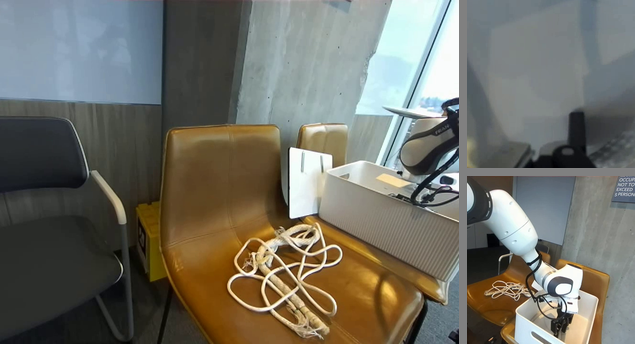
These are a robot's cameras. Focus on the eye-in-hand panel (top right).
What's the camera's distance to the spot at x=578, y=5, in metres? About 0.145 metres from the camera.
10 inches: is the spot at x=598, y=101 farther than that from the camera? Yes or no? No
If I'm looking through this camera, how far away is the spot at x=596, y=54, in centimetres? That's 15.2 centimetres.
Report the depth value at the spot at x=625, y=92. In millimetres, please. It's about 158 millimetres away.
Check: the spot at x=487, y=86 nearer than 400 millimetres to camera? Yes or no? Yes
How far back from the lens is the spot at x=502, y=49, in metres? Depth: 0.159 metres.
